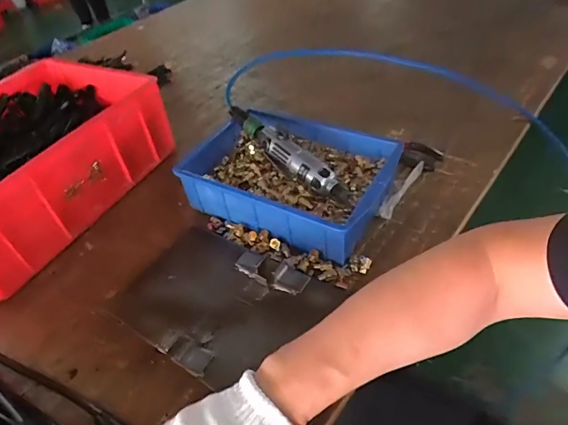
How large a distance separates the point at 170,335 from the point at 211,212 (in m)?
0.214

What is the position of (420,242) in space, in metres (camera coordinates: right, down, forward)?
(0.189, 0.042, 0.563)

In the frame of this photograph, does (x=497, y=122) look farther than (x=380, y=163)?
Yes

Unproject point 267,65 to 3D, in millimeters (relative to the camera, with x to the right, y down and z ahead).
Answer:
(-39, -341, 945)

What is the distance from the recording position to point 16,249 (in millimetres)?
551

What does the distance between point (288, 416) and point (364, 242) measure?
29.4 cm

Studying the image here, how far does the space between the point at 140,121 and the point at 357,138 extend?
1.207 ft

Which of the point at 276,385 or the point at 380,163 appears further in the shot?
the point at 380,163

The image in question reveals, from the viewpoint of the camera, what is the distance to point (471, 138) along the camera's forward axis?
2.579 ft

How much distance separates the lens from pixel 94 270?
58.7cm

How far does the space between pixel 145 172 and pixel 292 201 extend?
305 mm

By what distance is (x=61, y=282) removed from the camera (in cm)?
57.2

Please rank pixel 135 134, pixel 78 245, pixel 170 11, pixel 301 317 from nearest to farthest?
pixel 301 317 < pixel 78 245 < pixel 135 134 < pixel 170 11

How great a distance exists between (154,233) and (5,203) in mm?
197

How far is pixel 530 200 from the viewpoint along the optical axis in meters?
1.334

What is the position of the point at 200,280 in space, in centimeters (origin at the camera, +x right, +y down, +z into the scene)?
(-11.0, 8.9, 53.9)

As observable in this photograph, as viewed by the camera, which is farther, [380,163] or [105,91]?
[105,91]

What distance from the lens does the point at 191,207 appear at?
659 millimetres

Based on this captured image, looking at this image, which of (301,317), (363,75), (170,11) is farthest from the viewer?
(170,11)

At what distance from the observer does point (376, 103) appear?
0.776 m

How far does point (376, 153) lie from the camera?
61.0 cm

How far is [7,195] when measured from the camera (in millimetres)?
523

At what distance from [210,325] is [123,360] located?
0.357 ft
